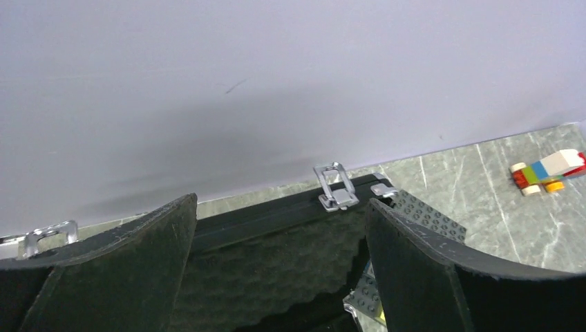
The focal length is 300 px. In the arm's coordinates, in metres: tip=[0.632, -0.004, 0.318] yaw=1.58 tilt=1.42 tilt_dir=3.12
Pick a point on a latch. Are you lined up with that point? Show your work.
Latch: pixel (336, 200)
Going straight down, the gripper lands at: (258, 254)
Error right in the picture ≈ 0.050 m
Error up in the picture ≈ 0.031 m
Picture right, in the arm's axes = (cos(yaw), sin(yaw)) = (cos(1.58), sin(1.58)) = (-0.009, 1.000)
Picture up, in the arm's axes = (-sin(yaw), cos(yaw)) = (-1.000, -0.009)
Move = error right · picture right + error up · picture up = 0.050 · (-0.009, 1.000) + 0.031 · (-1.000, -0.009) = (-0.031, 0.050) m
Target = tip + move = (0.632, -0.004) + (-0.031, 0.050) = (0.601, 0.046) m
Length of the move = √((-0.031)² + 0.050²) = 0.059 m
Lined up (within 0.02 m)? 0.059 ≥ 0.02, so no
